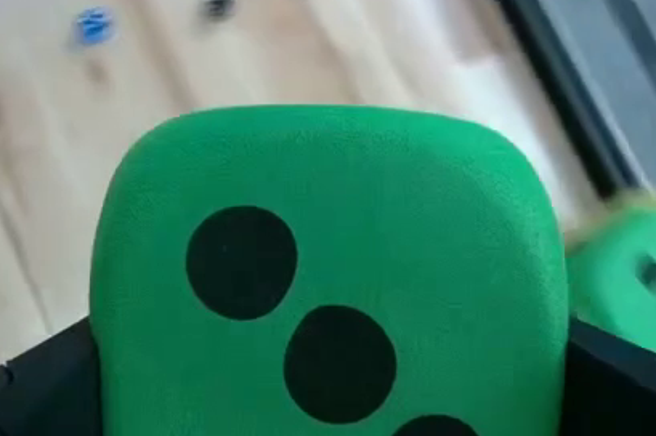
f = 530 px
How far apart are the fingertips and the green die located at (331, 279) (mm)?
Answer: 32
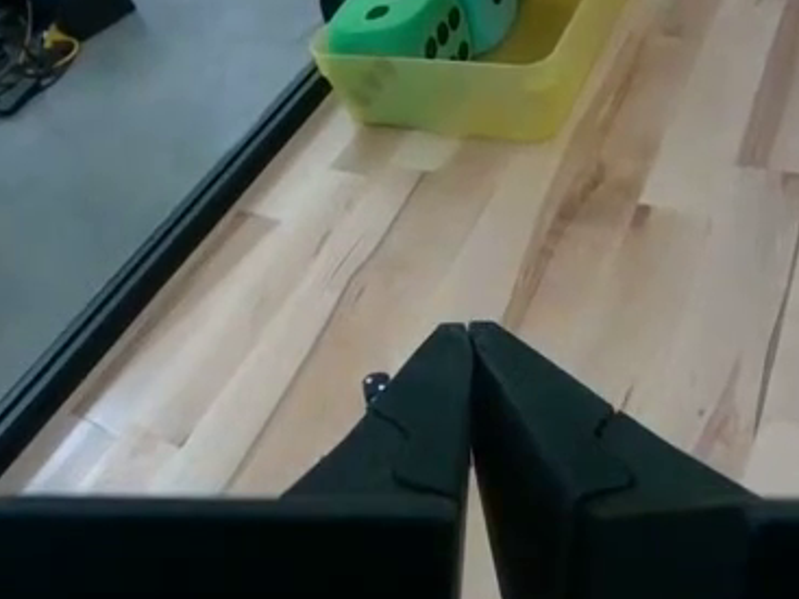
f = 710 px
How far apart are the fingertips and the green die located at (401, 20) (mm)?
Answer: 390
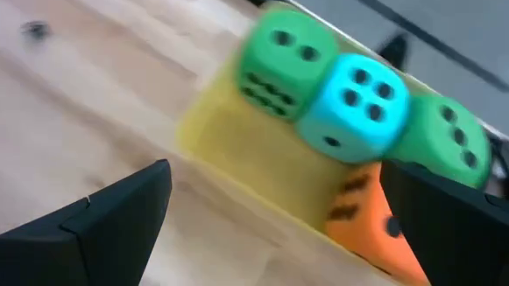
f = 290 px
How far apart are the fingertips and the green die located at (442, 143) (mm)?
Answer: 200
